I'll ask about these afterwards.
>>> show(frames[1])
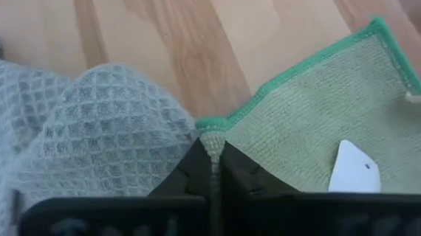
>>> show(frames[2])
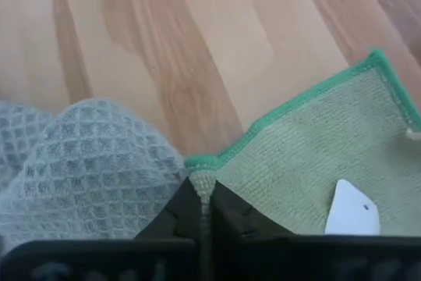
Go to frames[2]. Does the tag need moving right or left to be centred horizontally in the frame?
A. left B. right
A. left
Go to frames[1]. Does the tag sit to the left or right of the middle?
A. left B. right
B. right
